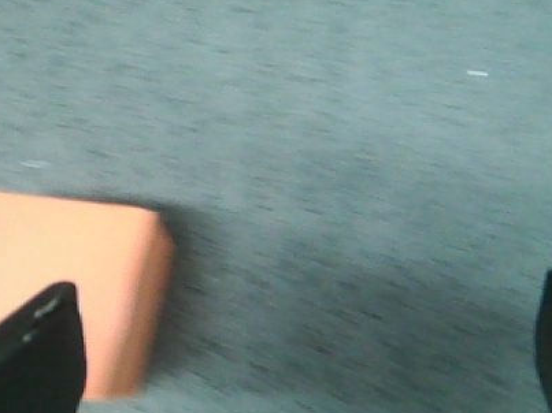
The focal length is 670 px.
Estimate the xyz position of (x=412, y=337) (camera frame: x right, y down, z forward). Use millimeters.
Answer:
(57, 54, 283)

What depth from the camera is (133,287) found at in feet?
0.739

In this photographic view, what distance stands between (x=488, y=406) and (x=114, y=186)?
179 millimetres

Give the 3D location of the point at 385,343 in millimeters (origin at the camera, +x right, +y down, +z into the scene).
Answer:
(45, 56, 282)

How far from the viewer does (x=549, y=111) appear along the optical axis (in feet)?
1.027

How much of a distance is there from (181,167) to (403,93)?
0.108 metres

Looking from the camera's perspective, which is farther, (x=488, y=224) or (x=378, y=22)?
(x=378, y=22)

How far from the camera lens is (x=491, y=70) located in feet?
1.041

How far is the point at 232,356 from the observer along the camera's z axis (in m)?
0.278

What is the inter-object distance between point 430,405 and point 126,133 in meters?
0.171

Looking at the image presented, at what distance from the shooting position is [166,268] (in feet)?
0.918

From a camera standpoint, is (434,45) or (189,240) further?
(434,45)

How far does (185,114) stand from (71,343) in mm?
205

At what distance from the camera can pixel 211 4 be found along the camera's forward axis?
318 mm

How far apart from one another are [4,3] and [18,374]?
0.265 meters

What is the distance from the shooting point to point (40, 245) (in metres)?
0.224

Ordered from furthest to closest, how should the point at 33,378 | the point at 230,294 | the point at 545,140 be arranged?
the point at 545,140 → the point at 230,294 → the point at 33,378

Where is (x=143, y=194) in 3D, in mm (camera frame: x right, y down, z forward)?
(-57, -5, 293)

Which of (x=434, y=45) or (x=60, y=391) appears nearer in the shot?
(x=60, y=391)

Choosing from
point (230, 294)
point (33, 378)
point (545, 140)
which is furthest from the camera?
point (545, 140)

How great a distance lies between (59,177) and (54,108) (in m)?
0.032

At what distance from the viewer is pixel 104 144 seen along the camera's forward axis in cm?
29.8

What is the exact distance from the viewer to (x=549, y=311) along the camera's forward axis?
0.109 m
